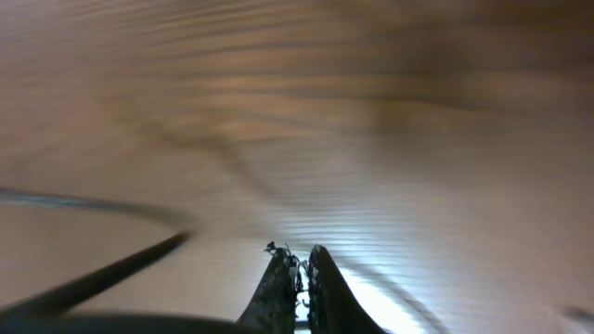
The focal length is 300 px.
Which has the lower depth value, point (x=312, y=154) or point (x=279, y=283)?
point (x=279, y=283)
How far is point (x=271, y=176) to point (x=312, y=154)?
3.1 centimeters
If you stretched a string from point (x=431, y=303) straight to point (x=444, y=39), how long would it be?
15.0 centimeters
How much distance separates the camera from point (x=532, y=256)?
15.7 centimeters
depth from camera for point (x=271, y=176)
19.7 centimeters
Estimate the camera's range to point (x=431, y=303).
17.2 centimeters
